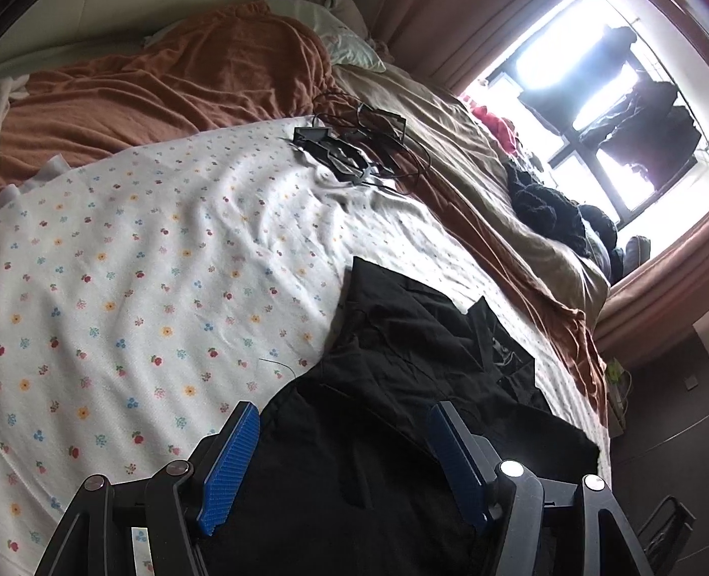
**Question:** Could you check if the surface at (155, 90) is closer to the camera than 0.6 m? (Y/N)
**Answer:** Y

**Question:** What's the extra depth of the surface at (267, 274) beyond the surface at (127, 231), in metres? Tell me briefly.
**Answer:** 0.070 m farther.

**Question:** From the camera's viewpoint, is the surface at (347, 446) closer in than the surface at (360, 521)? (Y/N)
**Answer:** N

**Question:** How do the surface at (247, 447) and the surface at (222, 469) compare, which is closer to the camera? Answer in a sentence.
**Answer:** The surface at (222, 469) is nearer.

